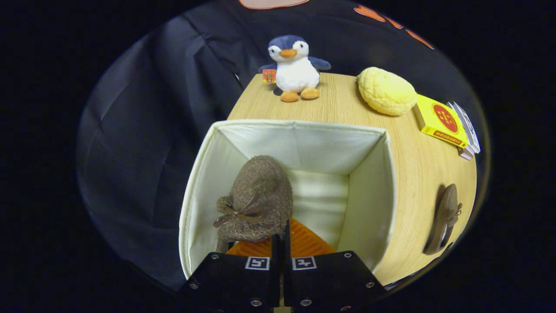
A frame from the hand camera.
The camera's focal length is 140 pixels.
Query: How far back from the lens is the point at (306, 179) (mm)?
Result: 261
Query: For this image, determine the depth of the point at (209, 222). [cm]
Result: 15.2
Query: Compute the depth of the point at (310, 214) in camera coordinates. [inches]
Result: 9.4
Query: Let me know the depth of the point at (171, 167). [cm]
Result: 48.7
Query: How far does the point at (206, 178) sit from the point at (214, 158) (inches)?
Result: 1.2
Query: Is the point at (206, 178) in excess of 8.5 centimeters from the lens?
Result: Yes
